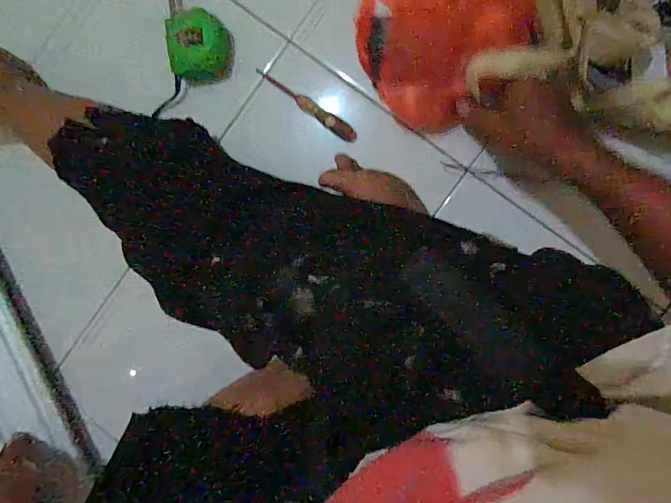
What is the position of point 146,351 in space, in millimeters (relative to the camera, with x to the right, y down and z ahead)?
(-297, 155, 712)

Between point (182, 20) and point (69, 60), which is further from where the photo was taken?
point (69, 60)

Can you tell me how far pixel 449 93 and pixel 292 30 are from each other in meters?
0.235

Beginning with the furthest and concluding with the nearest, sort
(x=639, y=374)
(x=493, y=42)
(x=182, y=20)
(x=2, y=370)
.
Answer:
1. (x=2, y=370)
2. (x=182, y=20)
3. (x=493, y=42)
4. (x=639, y=374)

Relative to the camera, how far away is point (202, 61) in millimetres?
556

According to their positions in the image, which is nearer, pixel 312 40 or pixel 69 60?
pixel 312 40

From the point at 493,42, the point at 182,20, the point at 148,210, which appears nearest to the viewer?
the point at 148,210

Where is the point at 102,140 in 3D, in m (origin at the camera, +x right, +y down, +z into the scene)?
(-0.213, -0.105, 0.399)

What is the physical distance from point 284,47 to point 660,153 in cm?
47.7

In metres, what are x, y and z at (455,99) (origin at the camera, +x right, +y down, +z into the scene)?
(0.151, -0.191, 0.488)

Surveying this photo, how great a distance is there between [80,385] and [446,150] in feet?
1.995

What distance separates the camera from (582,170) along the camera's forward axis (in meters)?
0.449

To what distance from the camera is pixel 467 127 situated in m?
0.499

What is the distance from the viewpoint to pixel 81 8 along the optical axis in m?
0.610

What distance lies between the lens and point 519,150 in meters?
0.481

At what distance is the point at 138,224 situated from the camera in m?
0.392

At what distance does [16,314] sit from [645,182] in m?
0.821

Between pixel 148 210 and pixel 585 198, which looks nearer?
pixel 148 210

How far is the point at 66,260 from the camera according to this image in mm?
725

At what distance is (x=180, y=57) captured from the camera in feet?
1.812

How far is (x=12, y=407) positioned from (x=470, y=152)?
69.7 centimetres

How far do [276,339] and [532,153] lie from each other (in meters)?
0.367

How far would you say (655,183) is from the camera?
15.92 inches
